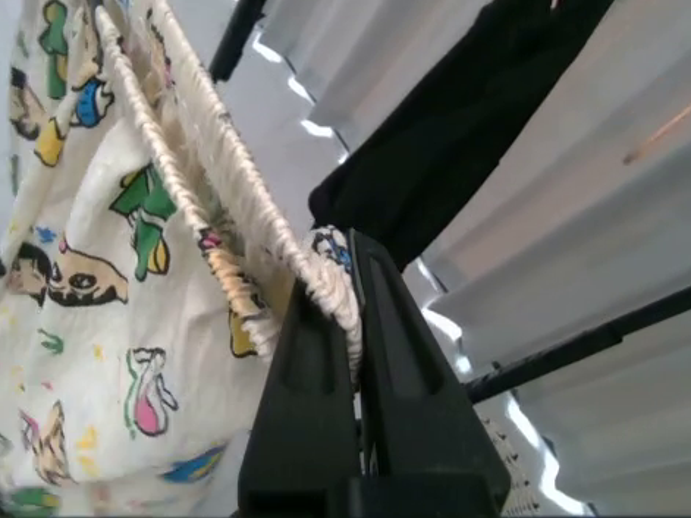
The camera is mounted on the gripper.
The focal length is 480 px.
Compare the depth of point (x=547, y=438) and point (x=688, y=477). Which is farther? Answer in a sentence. Point (x=547, y=438) sits farther back.
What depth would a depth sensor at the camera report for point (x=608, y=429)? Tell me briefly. About 1.32 m.
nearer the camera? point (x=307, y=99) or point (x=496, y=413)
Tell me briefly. Point (x=496, y=413), I think.
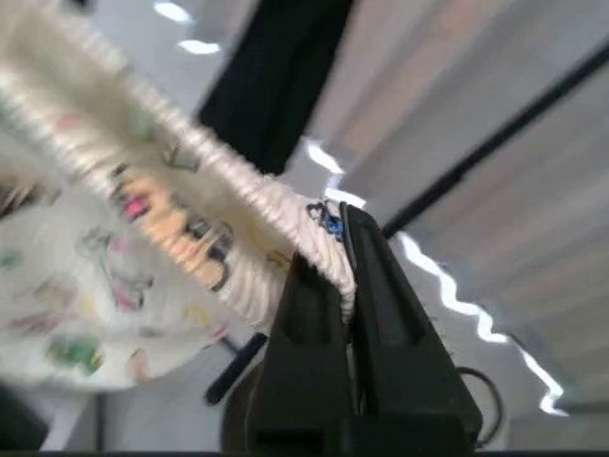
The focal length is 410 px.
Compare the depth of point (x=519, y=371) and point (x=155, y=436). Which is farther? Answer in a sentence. Point (x=519, y=371) sits farther back.
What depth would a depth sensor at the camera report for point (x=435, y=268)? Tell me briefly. About 1.56 m.
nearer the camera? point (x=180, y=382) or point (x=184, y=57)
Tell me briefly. Point (x=180, y=382), I think.
